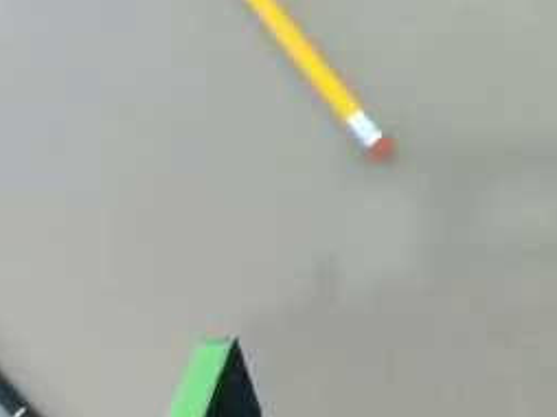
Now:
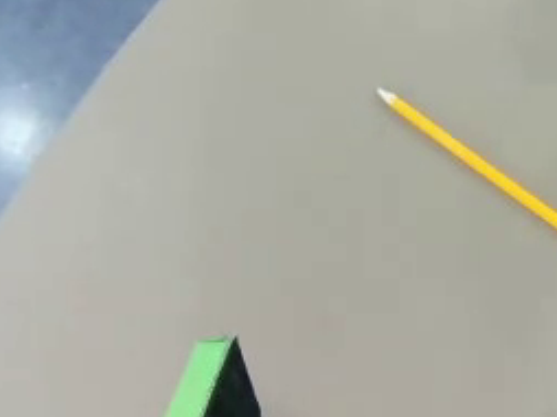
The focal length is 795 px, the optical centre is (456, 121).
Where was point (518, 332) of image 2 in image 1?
[227, 219]
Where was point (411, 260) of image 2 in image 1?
[111, 82]
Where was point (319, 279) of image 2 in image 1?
[1, 88]
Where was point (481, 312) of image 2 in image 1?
[183, 178]
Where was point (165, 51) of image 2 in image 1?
out of view
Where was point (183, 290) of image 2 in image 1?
out of view
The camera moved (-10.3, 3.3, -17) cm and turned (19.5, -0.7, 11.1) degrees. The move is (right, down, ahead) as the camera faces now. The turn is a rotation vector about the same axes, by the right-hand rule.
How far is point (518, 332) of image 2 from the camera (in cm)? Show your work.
In image 1: (227, 219)
Lens distortion: too large to triangulate
Depth by eye: about 43.8 cm
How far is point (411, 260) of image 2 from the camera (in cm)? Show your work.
In image 1: (111, 82)
Lens distortion: too large to triangulate
Depth by eye: about 46.1 cm
